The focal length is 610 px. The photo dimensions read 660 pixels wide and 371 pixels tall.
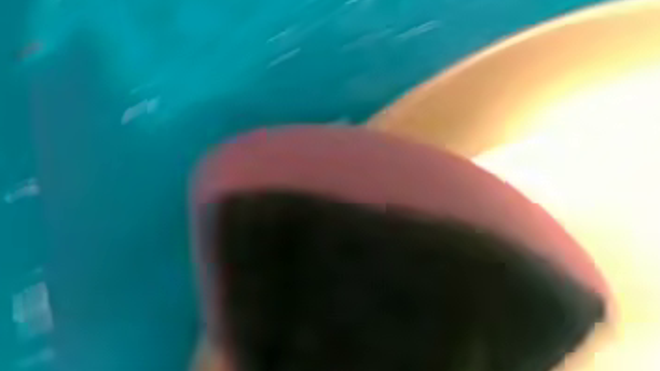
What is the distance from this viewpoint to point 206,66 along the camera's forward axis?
0.416 ft

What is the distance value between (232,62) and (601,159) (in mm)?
74

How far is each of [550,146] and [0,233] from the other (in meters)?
0.111

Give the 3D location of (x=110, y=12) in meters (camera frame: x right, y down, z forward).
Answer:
(-0.045, -0.035, 0.127)

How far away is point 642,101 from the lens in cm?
11.0

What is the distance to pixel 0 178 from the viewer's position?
0.124 m

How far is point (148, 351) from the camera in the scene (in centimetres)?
12.7

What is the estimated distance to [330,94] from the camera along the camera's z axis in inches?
4.83

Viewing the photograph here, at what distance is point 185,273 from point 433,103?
0.061 m

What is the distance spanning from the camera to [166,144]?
0.127 m

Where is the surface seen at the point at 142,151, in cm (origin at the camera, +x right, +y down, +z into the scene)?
(-3.9, -0.7, 12.8)

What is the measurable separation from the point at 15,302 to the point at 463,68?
10.3 centimetres

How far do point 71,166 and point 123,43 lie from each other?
2.8 centimetres

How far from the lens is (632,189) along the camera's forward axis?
4.34 inches

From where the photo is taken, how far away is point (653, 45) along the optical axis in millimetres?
109

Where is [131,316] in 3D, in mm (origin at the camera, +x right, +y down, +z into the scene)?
(-43, 28, 127)

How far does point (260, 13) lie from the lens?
4.96 inches

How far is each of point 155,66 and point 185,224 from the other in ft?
0.109
